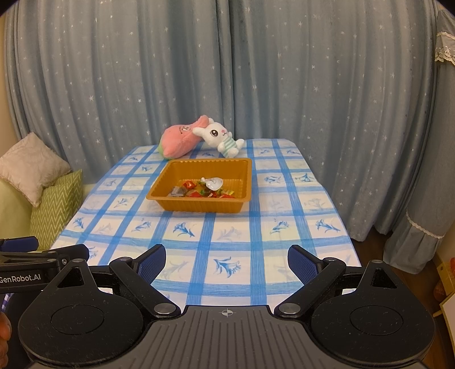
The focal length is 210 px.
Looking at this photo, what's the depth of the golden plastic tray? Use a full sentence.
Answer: From where the picture was taken, the golden plastic tray is about 664 mm away.
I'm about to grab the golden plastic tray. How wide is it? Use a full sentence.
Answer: The span of the golden plastic tray from edge to edge is 270 mm.
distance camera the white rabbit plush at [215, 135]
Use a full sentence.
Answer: In this image, the depth of the white rabbit plush at [215, 135] is roughly 756 mm.
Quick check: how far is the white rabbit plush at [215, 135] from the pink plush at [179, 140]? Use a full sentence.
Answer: A string stretched from the white rabbit plush at [215, 135] to the pink plush at [179, 140] would measure 145 mm.
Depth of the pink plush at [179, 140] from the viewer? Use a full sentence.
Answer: The distance from the camera to the pink plush at [179, 140] is 785 mm.
